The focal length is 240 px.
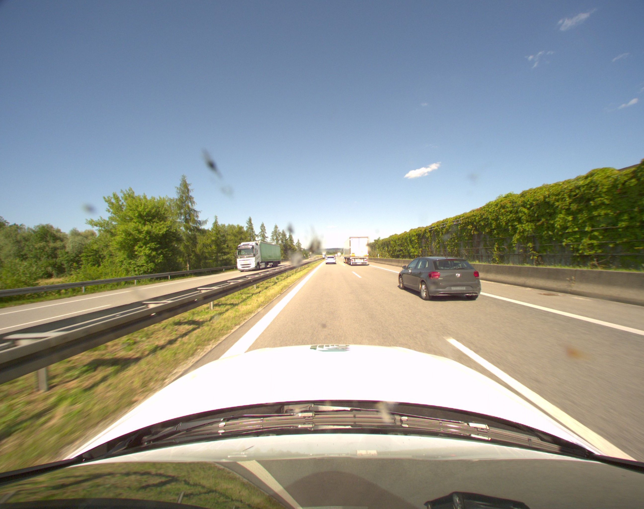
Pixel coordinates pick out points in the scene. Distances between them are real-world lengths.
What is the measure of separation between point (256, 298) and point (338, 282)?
6205mm

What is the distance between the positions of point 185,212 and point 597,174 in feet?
119

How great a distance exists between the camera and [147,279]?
23106 mm

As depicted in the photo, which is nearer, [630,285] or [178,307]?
[178,307]

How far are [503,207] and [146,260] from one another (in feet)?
94.8

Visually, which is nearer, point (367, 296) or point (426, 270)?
point (426, 270)

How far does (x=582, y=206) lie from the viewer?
31.7 ft

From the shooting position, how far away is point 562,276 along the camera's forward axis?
354 inches

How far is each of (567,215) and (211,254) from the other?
141 ft

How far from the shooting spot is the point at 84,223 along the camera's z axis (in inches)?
1759

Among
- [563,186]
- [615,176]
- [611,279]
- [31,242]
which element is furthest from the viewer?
[31,242]

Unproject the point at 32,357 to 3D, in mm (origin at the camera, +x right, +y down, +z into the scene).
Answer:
(-2977, 1046, 2441)

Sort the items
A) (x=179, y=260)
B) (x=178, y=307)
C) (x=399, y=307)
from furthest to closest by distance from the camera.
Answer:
(x=179, y=260) > (x=399, y=307) > (x=178, y=307)

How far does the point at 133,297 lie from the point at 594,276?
61.0 ft

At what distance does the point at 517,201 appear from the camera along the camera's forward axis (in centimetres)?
1304

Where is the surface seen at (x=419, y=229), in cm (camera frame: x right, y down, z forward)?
(1047, -264, 2707)

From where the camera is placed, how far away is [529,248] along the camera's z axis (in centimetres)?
1253

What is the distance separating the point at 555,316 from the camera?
5592mm

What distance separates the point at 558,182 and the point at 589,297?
5794mm

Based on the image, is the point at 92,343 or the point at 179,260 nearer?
the point at 92,343

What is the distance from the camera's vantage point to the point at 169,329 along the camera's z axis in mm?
4931

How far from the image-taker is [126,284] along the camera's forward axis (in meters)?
20.5

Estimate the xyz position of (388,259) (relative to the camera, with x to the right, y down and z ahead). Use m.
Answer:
(9.24, 0.91, 35.99)
